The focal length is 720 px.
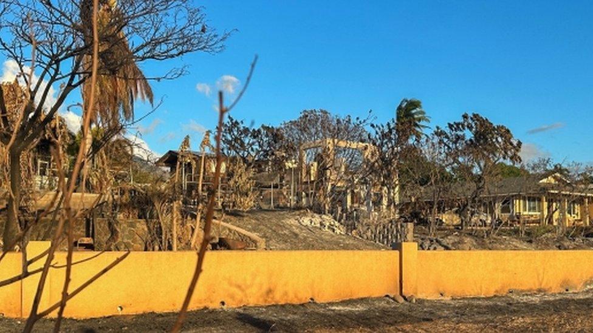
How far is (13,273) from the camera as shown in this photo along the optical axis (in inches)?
429

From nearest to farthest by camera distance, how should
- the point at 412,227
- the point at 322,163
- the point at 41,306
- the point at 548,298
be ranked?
the point at 41,306 < the point at 548,298 < the point at 412,227 < the point at 322,163

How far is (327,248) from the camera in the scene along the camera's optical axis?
67.3ft

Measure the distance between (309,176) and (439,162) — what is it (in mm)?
6439

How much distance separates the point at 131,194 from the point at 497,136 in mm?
16274

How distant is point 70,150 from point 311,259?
14.7 metres

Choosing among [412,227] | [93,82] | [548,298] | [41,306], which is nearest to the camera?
[93,82]

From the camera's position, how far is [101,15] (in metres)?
13.5

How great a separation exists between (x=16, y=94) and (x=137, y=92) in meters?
15.0

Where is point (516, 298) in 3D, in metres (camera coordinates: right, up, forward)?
(4.94, -2.98, 16.30)

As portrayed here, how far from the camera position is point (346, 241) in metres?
22.2

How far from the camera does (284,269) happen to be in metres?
13.6

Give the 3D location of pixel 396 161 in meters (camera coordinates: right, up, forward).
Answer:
(3.91, 0.21, 28.30)

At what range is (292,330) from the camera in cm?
1116

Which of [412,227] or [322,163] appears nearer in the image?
[412,227]

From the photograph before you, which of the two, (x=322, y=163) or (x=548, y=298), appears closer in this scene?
(x=548, y=298)

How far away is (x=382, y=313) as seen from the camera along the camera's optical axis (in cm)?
1320

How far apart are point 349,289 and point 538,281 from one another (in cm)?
564

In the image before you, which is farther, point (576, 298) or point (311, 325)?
point (576, 298)

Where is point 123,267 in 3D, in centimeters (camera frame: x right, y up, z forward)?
(-283, -166, 1183)

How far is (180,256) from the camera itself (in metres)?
12.4

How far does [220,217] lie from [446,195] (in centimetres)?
1306

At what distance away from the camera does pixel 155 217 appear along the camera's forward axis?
1800 cm
